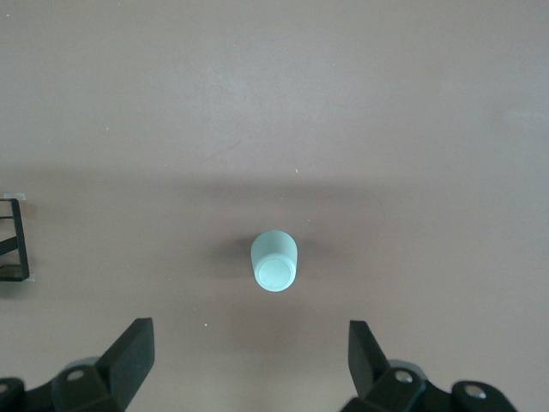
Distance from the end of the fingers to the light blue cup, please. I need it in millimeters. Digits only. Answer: 299
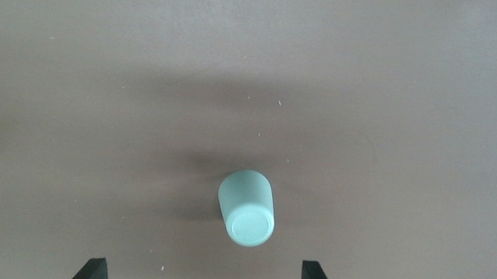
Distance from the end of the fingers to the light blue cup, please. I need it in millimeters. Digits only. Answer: 231
